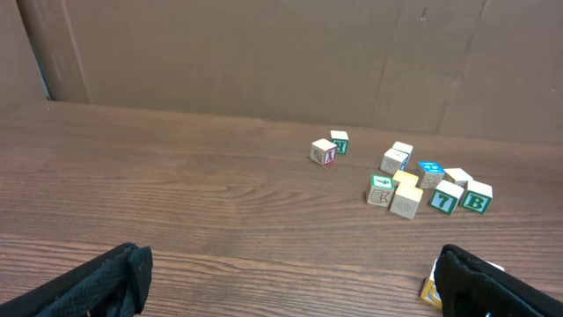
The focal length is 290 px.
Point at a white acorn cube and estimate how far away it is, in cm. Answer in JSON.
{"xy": [323, 148], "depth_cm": 46.0}
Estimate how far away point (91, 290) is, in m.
0.07
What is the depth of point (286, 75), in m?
0.58
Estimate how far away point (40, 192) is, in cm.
36.2
